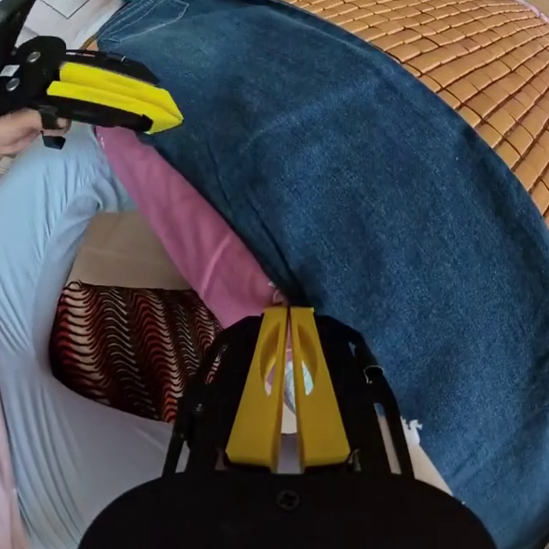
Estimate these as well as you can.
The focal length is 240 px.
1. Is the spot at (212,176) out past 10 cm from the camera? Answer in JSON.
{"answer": true}
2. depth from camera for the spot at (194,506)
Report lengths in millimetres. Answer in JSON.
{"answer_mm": 36}
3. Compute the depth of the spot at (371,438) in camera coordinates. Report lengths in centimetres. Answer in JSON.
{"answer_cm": 5.5}
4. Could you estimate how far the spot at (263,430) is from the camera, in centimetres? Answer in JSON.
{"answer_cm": 6.0}
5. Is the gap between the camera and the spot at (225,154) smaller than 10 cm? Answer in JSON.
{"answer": false}
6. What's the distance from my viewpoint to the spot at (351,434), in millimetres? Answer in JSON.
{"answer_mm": 57}
